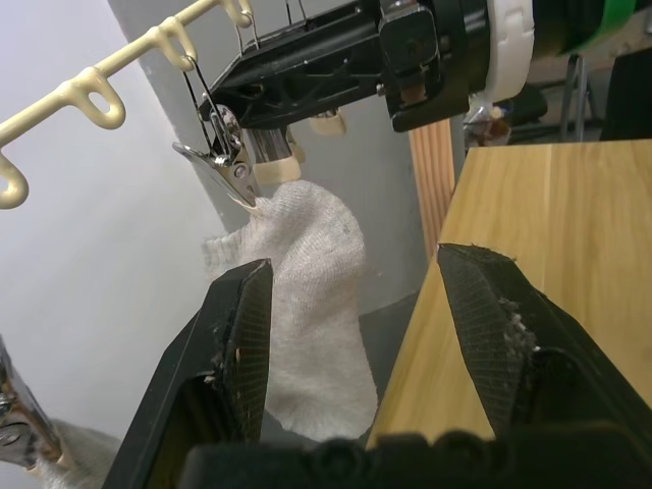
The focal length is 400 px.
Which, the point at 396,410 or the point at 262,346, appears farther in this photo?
the point at 396,410

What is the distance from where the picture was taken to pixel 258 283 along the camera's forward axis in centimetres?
8.7

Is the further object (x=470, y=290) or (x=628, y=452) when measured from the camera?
(x=470, y=290)

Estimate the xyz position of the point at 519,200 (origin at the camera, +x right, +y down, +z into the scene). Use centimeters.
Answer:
(20.9, -4.5, 44.0)

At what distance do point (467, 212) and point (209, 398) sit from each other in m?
0.425

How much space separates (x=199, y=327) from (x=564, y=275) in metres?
0.357

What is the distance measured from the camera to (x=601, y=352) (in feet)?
0.208

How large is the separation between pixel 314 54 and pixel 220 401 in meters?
0.108

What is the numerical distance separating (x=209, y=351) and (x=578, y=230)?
40.8 centimetres

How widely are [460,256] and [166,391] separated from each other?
0.068 metres

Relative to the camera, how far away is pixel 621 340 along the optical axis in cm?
29.0

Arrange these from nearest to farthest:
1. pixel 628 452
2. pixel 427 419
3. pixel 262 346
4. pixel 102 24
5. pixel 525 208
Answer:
pixel 628 452 < pixel 262 346 < pixel 427 419 < pixel 525 208 < pixel 102 24

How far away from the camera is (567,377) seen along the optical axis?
0.205ft

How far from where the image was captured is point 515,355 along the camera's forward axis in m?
0.066

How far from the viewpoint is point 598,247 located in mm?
358

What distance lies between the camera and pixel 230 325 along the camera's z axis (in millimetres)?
70

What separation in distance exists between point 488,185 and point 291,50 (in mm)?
401

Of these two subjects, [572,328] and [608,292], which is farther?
[608,292]

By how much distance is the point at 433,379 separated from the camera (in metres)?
0.298

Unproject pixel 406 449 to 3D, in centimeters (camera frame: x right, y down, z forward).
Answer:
(1.0, 2.8, 5.3)

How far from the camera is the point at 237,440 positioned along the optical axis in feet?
0.224

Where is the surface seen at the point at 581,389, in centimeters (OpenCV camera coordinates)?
(3.9, 2.3, 6.1)

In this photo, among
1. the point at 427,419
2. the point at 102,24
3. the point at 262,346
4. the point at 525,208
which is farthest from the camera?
the point at 102,24
